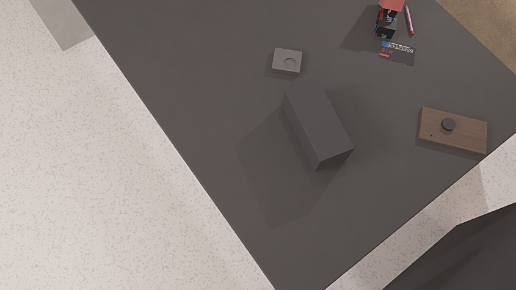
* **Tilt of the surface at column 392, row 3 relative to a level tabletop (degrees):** 48°
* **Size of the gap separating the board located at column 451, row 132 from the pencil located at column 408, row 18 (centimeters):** 20.8 centimeters
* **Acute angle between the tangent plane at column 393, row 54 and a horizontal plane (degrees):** 0°
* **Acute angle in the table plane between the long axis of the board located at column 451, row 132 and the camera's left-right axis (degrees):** 14°
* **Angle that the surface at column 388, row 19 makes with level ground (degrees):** 0°
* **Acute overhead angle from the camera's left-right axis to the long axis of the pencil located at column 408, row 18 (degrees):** 88°
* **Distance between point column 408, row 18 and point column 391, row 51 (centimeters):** 11.5 centimeters
